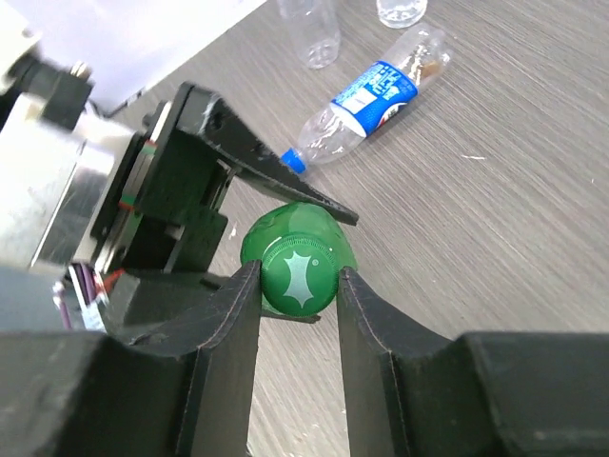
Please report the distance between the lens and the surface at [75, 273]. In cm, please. 51.2 centimetres
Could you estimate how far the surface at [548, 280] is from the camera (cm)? 34.6 centimetres
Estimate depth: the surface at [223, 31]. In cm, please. 60.1 centimetres
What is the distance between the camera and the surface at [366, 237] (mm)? 411 millimetres
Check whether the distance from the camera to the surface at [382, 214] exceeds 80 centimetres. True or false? False
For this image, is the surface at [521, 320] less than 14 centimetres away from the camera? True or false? False
